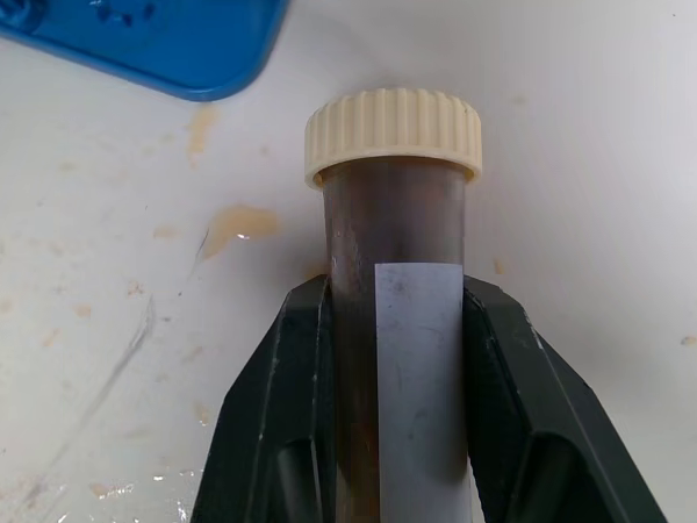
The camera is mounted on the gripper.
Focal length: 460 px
(1) Please compare the surface at x=567, y=185 and the surface at x=382, y=231 and say which is nearer to the camera.
Solution: surface at x=382, y=231
(2) Please compare the surface at x=369, y=29 and the cream cap located at x=394, y=134 and say which is nearer to the camera.
Solution: cream cap located at x=394, y=134
(3) Please compare the surface at x=333, y=142 and the surface at x=467, y=14 and say which is nearer to the camera.
Solution: surface at x=333, y=142
(4) Would you say the surface at x=21, y=314 lies more than 7 cm from where the camera is? Return a boolean.
Solution: True
(5) If you stretched a string from the surface at x=567, y=185 straight to the cream cap located at x=394, y=134, how long would it be? [centimeters]
Solution: 5.4
(6) How far is the surface at x=467, y=14 from the surface at x=382, y=231? [centimeters]
Solution: 7.0
